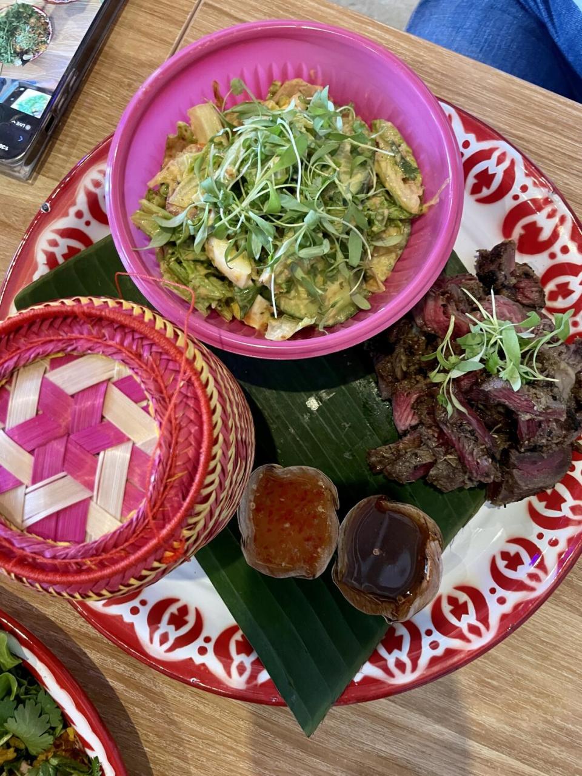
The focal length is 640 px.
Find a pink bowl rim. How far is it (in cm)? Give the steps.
Position in the image: (251, 342)
Opposite edges: (118, 125), (434, 277)
Size in pixels = sqrt((434 - 118)**2 + (277 - 125)**2) = 351 px
Physical size ~ 17.7 cm
Depth = focal length * physical size / size in pixels = 640 * 17.7 / 351 = 32.3 cm
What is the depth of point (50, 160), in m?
0.400
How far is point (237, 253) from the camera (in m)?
0.318
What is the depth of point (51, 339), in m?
0.259
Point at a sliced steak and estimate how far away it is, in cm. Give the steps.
Position in the image: (521, 398)
Opposite edges: (471, 388), (565, 406)
Size in pixels = sqrt((565 - 471)**2 + (406 - 388)**2) = 96 px
Physical size ~ 4.9 cm
Depth = focal length * physical size / size in pixels = 640 * 4.9 / 96 = 32.7 cm
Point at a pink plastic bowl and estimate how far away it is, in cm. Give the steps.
Position in the image: (346, 83)
Opposite edges: (122, 117), (461, 207)
Size in pixels = sqrt((461 - 122)**2 + (207 - 117)**2) = 351 px
Physical size ~ 18.3 cm
Depth = focal length * physical size / size in pixels = 640 * 18.3 / 351 = 33.4 cm
